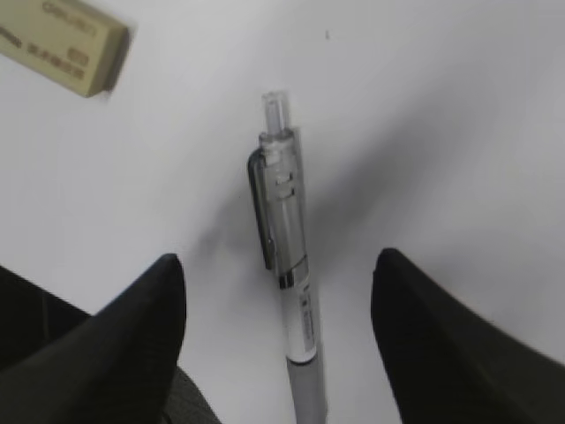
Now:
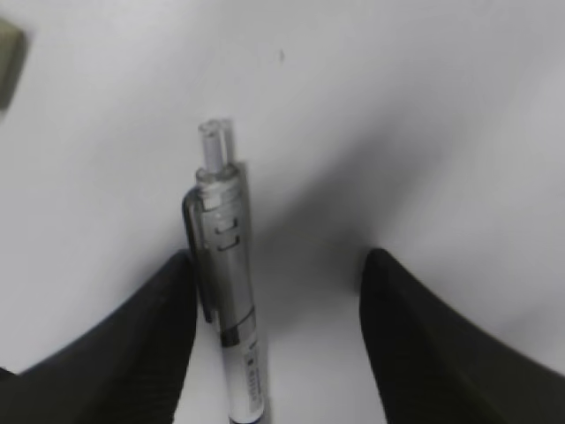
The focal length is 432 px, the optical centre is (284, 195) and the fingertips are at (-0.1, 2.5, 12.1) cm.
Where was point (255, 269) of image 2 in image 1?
[307, 222]
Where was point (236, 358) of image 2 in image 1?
[292, 298]
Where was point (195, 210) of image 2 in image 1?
[258, 168]
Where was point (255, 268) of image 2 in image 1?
[307, 221]
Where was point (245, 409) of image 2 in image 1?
[301, 348]
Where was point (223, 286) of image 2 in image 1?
[280, 233]
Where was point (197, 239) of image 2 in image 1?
[259, 193]
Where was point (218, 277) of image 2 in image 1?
[276, 225]
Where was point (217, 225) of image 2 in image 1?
[276, 178]
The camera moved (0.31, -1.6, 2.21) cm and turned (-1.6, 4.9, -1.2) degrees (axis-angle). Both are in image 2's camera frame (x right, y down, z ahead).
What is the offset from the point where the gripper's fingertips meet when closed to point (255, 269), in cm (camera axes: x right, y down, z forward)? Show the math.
In image 1: (307, 222)
Lens distortion: small
Without the rotation = (307, 222) rotated by (1.6, -4.9, 1.2) degrees = (270, 210)
Disparity in y = 210 - 269 = -59 px
Pixels from centre = 210 - 195 = 15 px
Depth = (focal length * move down - pixels from centre * move ahead) / disparity = (432 * (-1.6) - 15 * 2.21) / (-59) = (-691.2 - 33.15) / (-59) = -724.35 / (-59) = 12.3 cm
Right of the camera = (x - centre x) * depth / focal length = (255 - 284) * 12.3 / 432 = -0.8 cm
Down from the camera = (y - centre y) * depth / focal length = (269 - 195) * 12.3 / 432 = 2.1 cm
Offset = (right, down, depth) - fingertips = (-0.8, 2.1, 12.3) - (-0.1, 2.5, 12.1) = (-0.7, -0.4, 0.2) cm
Between the fingers? yes
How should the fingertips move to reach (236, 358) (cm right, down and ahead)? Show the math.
In image 1: (292, 298)
Lens distortion: small
Without the rotation = (292, 298) rotated by (1.6, -4.9, 1.2) degrees = (253, 285)
Disparity in y = 285 - 358 = -73 px
Pixels from centre = 285 - 195 = 90 px
Depth = (focal length * move down - pixels from centre * move ahead) / disparity = (432 * (-1.6) - 90 * 2.21) / (-73) = (-691.2 - 198.9) / (-73) = -890.1 / (-73) = 12.2 cm
Right of the camera = (x - centre x) * depth / focal length = (236 - 284) * 12.2 / 432 = -1.4 cm
Down from the camera = (y - centre y) * depth / focal length = (358 - 195) * 12.2 / 432 = 4.6 cm
Offset = (right, down, depth) - fingertips = (-1.4, 4.6, 12.2) - (-0.1, 2.5, 12.1) = (-1.3, 2.1, 0.1) cm
Between the fingers? no
